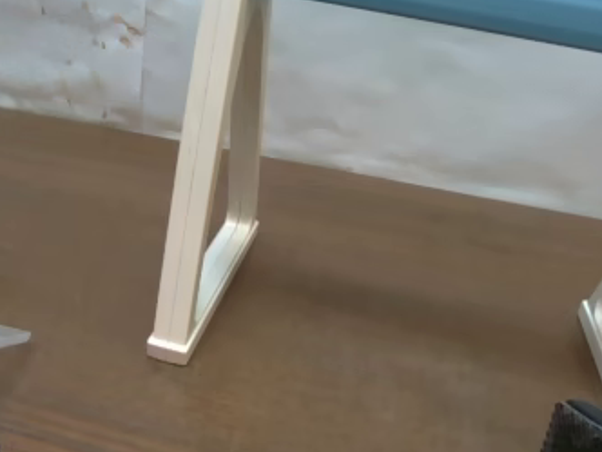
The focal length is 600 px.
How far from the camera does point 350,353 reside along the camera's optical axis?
38.6 centimetres

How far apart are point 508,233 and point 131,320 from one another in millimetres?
361

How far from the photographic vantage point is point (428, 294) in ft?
1.507

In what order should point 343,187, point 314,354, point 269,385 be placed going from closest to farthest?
point 269,385, point 314,354, point 343,187

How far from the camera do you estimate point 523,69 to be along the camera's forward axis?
0.578 m

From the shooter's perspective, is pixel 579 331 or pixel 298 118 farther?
pixel 298 118

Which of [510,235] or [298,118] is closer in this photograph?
[510,235]

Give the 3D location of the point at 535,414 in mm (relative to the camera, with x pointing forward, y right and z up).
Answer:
(364, 141, -114)

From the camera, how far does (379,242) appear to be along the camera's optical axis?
0.517m

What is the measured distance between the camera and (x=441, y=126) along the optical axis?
1.997ft

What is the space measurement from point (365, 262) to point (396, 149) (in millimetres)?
183

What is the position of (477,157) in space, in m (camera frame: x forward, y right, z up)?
(0.617, 0.180, 0.070)

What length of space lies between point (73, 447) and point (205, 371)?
0.087 m

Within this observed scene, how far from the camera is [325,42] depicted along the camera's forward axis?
586 mm

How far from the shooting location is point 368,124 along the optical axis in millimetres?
616

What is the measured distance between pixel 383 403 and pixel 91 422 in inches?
6.50

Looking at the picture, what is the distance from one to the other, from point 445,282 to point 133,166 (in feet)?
1.017

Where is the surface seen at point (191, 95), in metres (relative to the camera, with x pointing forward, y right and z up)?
(0.310, -0.058, 0.069)

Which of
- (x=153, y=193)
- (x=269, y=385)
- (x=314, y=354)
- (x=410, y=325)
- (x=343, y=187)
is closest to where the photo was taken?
(x=269, y=385)

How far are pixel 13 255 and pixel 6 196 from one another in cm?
8.8

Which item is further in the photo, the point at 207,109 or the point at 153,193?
the point at 153,193

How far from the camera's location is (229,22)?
294mm

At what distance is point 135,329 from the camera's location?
1.221 feet
